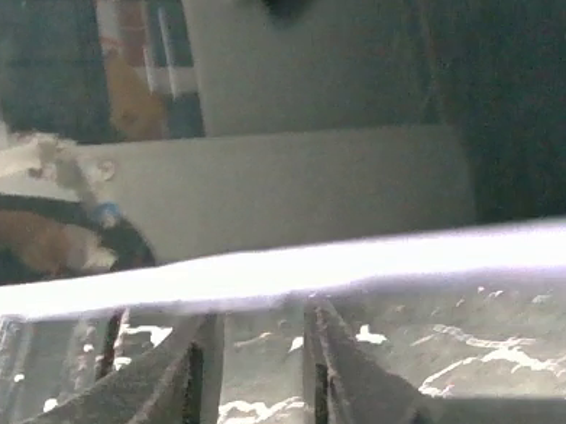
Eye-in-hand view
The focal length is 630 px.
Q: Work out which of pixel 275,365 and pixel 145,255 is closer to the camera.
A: pixel 145,255
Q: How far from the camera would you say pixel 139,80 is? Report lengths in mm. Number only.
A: 83
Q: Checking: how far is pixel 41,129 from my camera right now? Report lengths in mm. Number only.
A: 101
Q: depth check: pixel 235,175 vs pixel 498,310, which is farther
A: pixel 498,310
